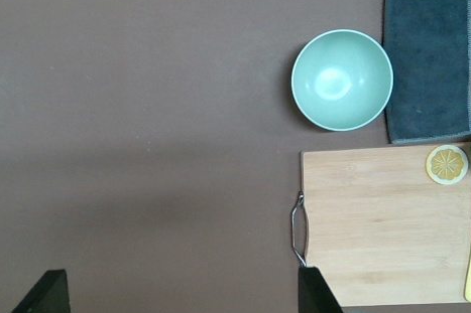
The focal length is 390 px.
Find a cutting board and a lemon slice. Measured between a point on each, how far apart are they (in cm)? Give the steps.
Cutting board: at (390, 231), depth ≈ 57.0 cm
Lemon slice: at (446, 163), depth ≈ 55.6 cm
Offset across the image ≈ 12.6 cm
Depth offset = 57.0 - 55.6 = 1.4 cm
Total distance = sqrt(offset across the image^2 + depth offset^2) = sqrt(12.6^2 + 1.4^2) = 12.7 cm
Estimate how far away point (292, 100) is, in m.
0.571
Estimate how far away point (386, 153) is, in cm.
56.3
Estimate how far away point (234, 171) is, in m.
0.582
